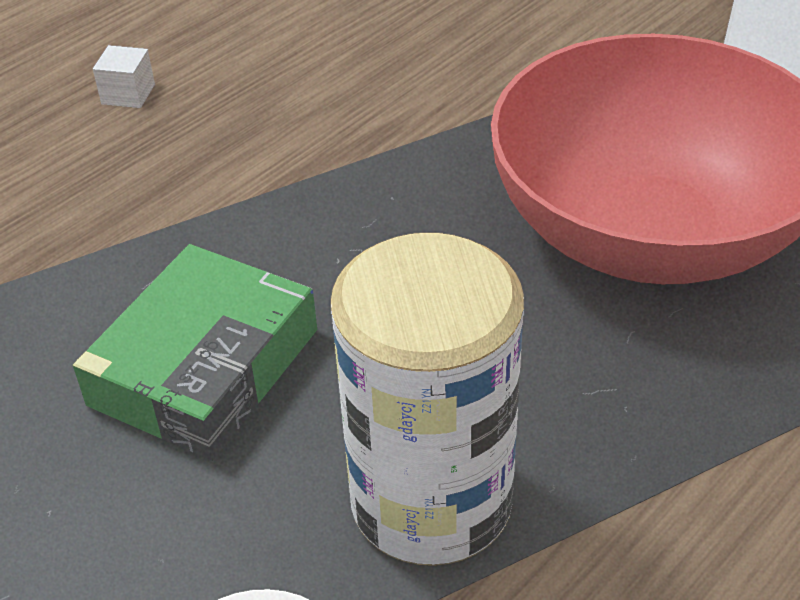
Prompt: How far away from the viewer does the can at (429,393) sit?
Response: I'd estimate 40.1 centimeters.

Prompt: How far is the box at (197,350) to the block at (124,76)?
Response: Straight line: 23.2 centimeters.

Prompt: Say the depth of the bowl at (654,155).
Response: The depth is 64.5 centimeters.

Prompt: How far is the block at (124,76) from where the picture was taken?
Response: The camera is 68.9 centimeters from the block at (124,76).

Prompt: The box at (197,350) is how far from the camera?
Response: I'd estimate 52.5 centimeters.

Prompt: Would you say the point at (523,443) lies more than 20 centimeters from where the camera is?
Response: Yes

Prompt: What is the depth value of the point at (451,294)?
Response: 41.1 centimeters or so.

